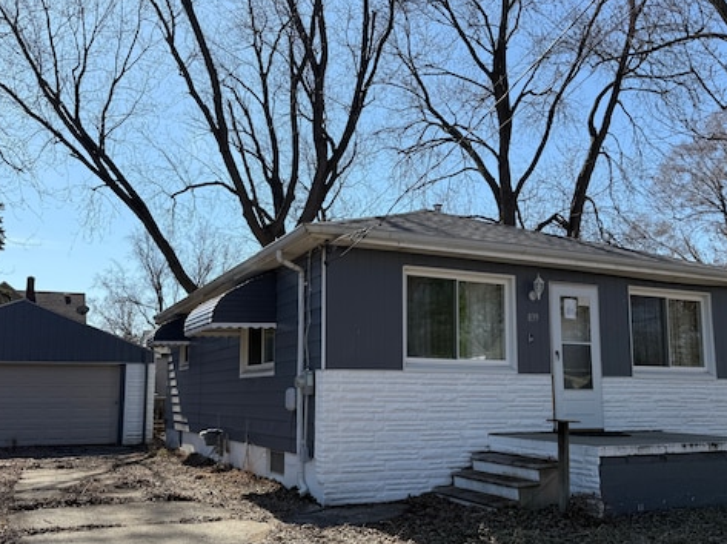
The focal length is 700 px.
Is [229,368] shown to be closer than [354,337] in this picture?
No

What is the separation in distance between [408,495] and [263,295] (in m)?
3.18

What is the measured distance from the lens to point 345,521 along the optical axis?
6757 mm

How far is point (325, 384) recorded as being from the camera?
755 centimetres

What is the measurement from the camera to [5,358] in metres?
16.4

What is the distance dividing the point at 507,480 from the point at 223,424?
18.9ft

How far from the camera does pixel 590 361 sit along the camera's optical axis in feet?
30.8

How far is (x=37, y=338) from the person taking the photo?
659 inches

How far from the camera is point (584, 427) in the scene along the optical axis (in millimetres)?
9184

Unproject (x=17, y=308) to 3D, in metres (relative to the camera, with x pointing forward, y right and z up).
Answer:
(16.79, -8.38, -0.88)

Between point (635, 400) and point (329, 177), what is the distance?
11.2 m

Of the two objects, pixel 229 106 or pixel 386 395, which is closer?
pixel 386 395

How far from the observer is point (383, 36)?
17589 millimetres

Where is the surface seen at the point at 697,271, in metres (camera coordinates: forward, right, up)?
(10.02, 4.72, 0.00)

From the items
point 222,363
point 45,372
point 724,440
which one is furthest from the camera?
point 45,372

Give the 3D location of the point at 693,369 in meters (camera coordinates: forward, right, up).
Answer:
(10.36, 4.86, -1.44)

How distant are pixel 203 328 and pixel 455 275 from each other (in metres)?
3.28

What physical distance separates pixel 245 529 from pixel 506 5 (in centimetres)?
1618

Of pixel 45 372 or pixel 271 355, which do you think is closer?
pixel 271 355

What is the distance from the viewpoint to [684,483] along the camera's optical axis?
7.21 m

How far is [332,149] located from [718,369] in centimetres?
1112

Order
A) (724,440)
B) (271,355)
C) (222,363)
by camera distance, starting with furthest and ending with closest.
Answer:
(222,363), (271,355), (724,440)

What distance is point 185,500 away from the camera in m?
8.33
